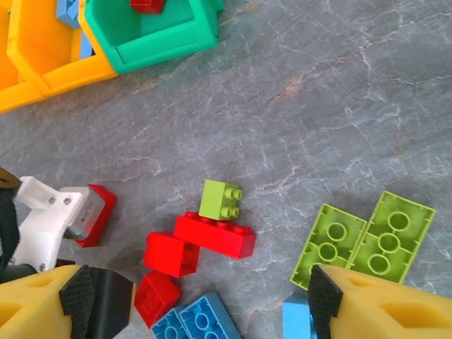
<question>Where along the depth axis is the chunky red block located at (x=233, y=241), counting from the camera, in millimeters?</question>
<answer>263mm</answer>
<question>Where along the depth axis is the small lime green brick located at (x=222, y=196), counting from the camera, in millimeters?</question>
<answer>276mm</answer>
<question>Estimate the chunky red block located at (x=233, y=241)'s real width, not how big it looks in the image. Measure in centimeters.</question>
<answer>2.3cm</answer>
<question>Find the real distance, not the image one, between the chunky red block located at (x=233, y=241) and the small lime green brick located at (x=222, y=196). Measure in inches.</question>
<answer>1.5in</answer>
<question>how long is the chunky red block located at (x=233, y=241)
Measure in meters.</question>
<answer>0.070m</answer>
